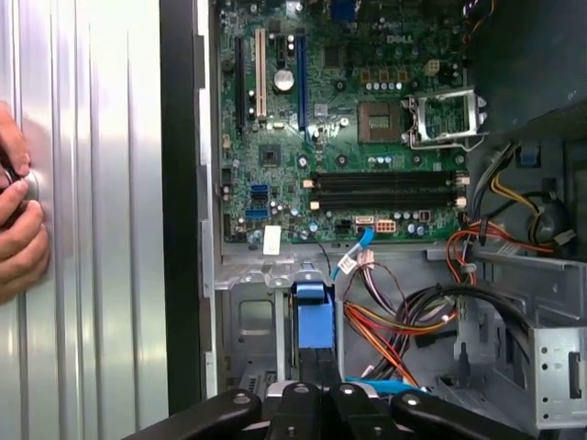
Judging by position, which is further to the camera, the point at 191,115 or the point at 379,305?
the point at 379,305

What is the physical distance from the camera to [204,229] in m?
0.209

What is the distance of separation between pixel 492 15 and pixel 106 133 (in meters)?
0.390

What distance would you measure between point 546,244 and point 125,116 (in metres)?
0.452

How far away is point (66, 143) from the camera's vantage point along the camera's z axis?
1.236 feet

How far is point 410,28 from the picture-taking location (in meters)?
0.363

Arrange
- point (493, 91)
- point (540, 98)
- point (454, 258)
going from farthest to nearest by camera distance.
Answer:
point (454, 258) → point (493, 91) → point (540, 98)

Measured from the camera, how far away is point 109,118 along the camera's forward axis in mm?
377

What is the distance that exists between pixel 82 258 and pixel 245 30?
0.946 feet

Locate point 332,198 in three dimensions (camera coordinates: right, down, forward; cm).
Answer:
(3.8, -2.6, 35.6)

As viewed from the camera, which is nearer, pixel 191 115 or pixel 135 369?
pixel 191 115

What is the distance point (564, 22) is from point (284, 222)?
10.26 inches

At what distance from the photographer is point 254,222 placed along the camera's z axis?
35.9 centimetres

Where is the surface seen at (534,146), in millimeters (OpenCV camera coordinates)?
(249, -82, 371)

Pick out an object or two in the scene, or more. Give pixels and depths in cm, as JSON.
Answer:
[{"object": "case wall", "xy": [208, 247], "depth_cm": 21.1}, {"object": "motherboard", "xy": [339, 137], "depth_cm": 36.2}, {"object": "cage", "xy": [252, 321], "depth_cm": 37.7}, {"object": "table", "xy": [101, 230], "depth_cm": 37.8}, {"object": "disk", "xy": [314, 316], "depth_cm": 22.2}]

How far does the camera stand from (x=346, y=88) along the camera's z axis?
36.2 cm

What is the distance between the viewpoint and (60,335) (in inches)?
14.79

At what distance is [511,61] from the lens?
0.298 metres
